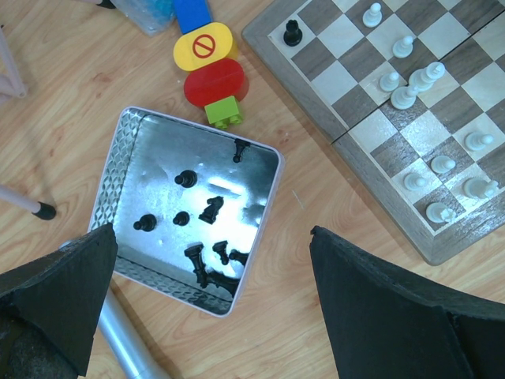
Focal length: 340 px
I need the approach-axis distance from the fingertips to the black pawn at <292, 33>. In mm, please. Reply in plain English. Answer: In the gripper's forward direction, the gap from the tips to the black pawn at <292, 33> measures 225 millimetres.
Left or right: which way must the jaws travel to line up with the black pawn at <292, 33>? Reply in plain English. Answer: For alignment with the black pawn at <292, 33>, the direction of travel is right.
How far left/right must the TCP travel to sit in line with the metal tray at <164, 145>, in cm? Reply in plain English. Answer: To be in line with the metal tray at <164, 145>, the fingertips should slide 5.7 centimetres left.
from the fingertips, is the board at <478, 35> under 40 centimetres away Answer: Yes
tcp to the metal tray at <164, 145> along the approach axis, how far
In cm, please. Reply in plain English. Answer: The forward distance from the fingertips along the approach axis to the metal tray at <164, 145> is 20.3 centimetres.
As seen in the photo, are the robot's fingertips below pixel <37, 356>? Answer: No.
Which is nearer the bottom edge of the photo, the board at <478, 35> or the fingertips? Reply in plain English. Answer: The fingertips are nearer the bottom of the photo than the board at <478, 35>.
